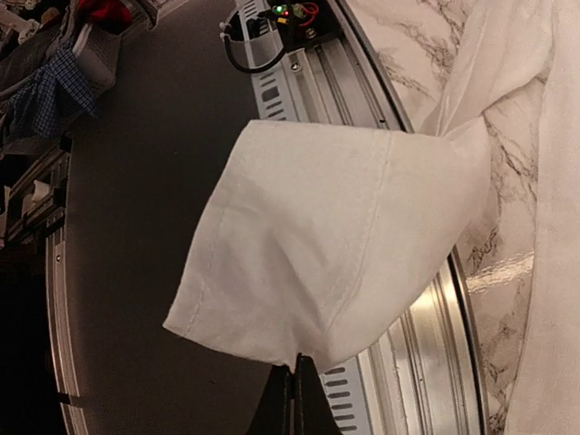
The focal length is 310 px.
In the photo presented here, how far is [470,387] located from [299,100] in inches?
11.99

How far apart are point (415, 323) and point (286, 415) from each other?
18.9 centimetres

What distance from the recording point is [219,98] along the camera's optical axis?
348mm

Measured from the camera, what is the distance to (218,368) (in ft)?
0.889

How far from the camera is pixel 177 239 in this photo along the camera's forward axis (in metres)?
0.323

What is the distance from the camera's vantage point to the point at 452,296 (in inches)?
8.31

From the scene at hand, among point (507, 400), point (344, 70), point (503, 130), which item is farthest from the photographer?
point (344, 70)

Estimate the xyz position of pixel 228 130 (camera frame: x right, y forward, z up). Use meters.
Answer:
(-0.058, 0.329, 0.092)

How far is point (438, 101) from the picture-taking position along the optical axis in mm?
247

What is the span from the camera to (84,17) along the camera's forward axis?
1.154ft

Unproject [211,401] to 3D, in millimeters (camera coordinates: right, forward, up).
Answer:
(-70, 266, -183)

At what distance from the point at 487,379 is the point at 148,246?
36.2 centimetres

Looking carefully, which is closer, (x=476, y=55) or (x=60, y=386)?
(x=476, y=55)

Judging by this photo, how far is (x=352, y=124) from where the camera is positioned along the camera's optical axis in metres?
0.275

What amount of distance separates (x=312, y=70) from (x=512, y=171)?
0.220 metres

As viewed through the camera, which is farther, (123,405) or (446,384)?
(123,405)

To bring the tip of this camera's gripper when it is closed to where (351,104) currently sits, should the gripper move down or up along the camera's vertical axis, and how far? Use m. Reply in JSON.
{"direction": "up", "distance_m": 0.157}

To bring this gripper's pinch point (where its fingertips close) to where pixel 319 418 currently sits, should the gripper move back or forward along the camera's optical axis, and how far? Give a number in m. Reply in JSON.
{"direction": "back", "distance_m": 0.033}

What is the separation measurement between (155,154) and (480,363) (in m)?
0.409

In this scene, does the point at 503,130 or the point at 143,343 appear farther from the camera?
the point at 143,343

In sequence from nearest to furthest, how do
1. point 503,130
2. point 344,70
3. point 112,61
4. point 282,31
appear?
point 503,130 < point 344,70 < point 282,31 < point 112,61

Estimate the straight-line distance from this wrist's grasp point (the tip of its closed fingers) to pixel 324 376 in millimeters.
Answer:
166

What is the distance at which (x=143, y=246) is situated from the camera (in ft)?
1.123

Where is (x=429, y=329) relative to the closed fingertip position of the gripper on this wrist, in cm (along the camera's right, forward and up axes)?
(11.2, 11.8, -3.6)

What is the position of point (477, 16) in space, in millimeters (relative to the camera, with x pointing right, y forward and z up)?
(196, 227, 199)

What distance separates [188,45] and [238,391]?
44.9cm

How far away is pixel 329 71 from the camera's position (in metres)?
0.298
